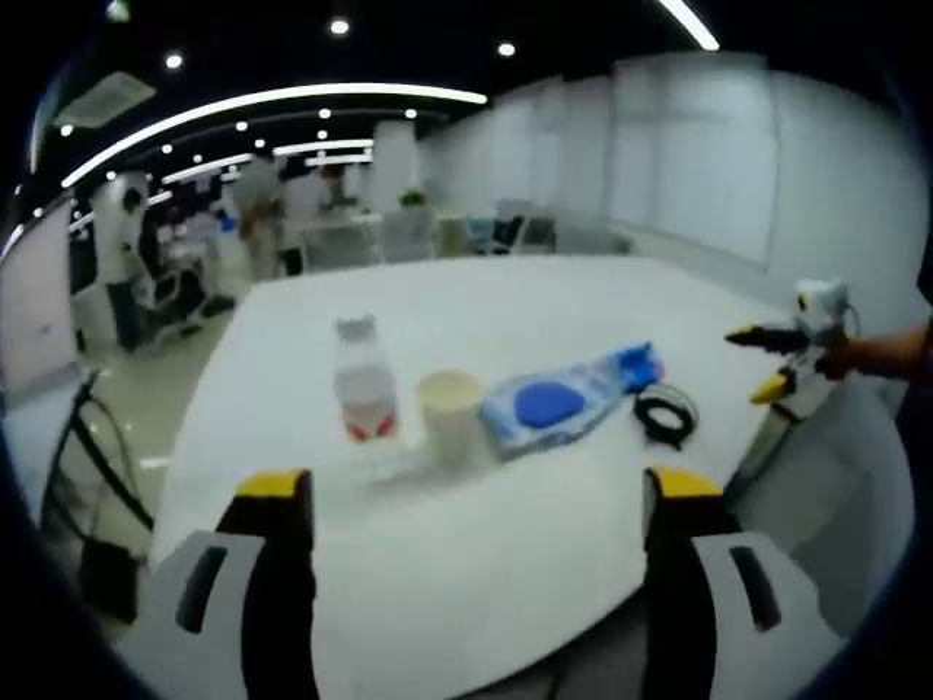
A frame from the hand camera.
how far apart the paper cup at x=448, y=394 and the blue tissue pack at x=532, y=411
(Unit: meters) 0.137 meters
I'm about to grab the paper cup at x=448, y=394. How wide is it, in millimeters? 55 millimeters
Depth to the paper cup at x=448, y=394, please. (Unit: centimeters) 31.2 centimeters
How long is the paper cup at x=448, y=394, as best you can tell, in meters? 0.105 meters
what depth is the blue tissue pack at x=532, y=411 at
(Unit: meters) 0.395 meters
